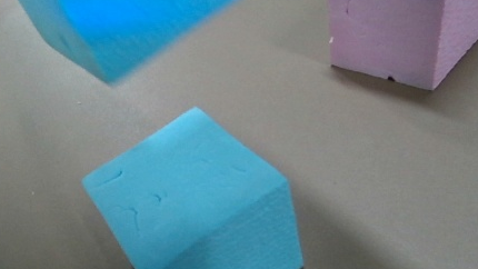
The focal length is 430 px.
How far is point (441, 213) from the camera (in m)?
0.19
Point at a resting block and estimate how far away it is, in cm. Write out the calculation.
Location: (197, 210)
Endpoints: (133, 266), (272, 166)
Size in pixels = sqrt((272 - 133)^2 + (266 - 166)^2) = 171 px
True size ≈ 6.0 cm
Distance from the camera = focal length * true size / size in pixels = 430 * 6.0 / 171 = 15.1 cm
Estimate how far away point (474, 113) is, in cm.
22.1
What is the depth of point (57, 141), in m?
0.31
